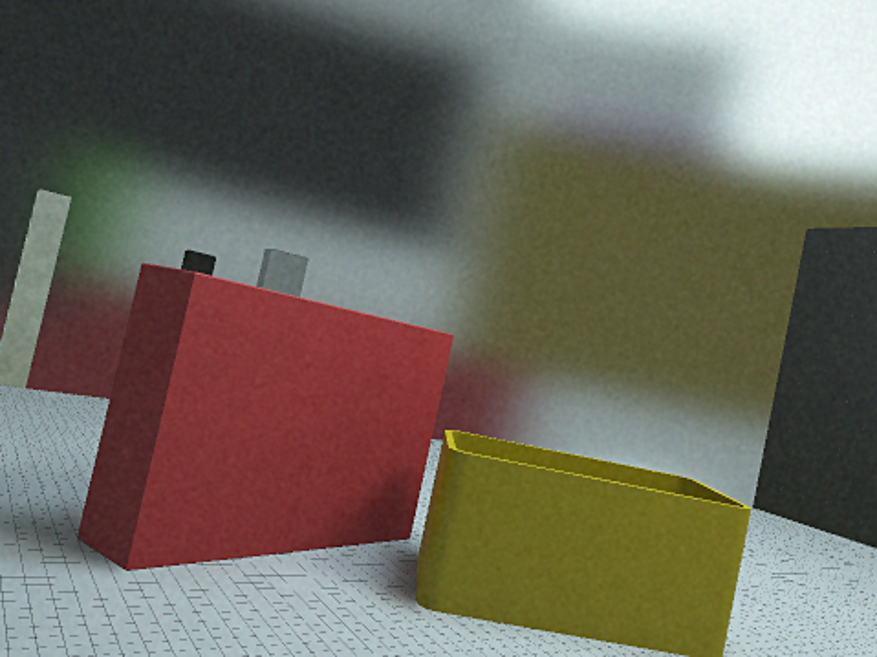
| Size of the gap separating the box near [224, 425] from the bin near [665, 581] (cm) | 3.0 cm |
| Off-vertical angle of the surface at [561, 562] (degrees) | 0° |
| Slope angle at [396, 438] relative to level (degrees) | 90° |
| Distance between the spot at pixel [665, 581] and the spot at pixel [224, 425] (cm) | 25.7 cm |
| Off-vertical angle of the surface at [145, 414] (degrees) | 0° |
